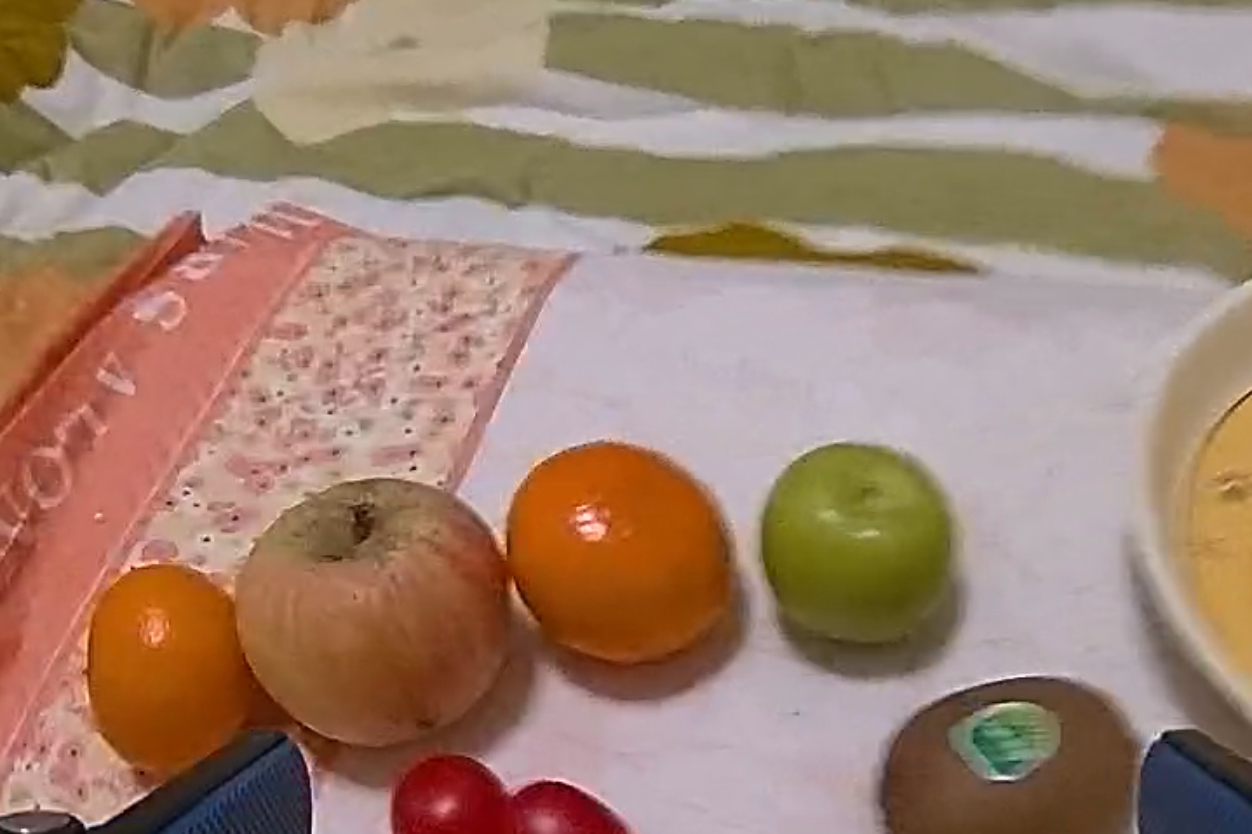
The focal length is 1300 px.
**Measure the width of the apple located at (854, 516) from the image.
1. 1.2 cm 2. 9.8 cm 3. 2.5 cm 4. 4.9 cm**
4

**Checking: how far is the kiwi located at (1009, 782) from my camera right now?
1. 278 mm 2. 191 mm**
1

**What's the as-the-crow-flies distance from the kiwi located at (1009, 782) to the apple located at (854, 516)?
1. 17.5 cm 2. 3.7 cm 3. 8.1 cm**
3

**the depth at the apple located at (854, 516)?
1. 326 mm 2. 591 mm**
1

